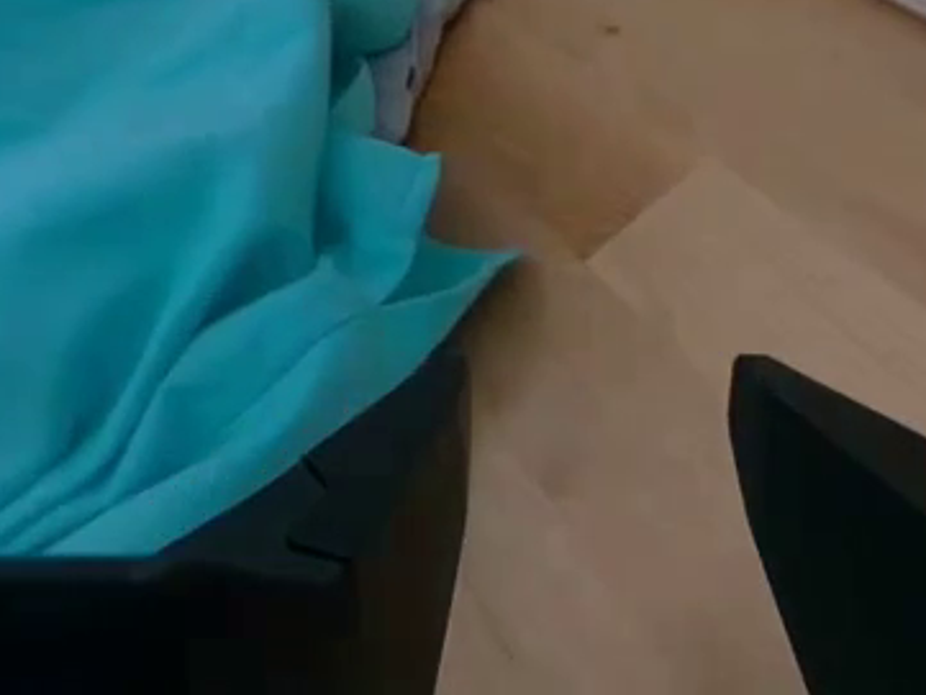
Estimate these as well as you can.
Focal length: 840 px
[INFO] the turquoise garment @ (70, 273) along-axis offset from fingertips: 7 cm.
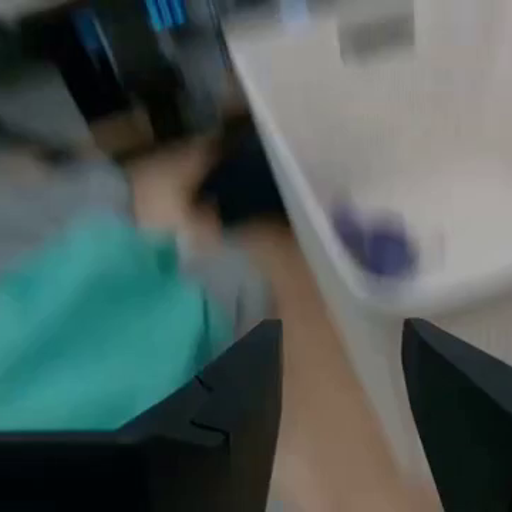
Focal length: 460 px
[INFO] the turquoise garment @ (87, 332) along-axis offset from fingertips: 23 cm.
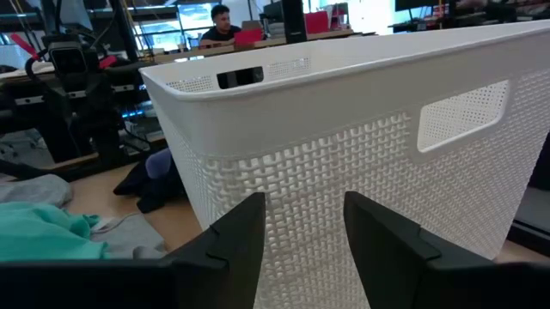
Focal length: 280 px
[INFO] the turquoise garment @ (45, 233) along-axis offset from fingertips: 16 cm.
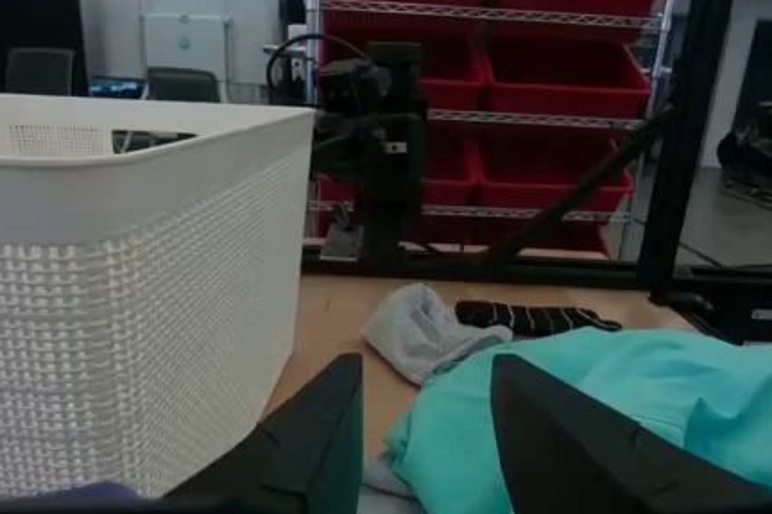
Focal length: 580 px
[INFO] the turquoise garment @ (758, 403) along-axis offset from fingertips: 17 cm.
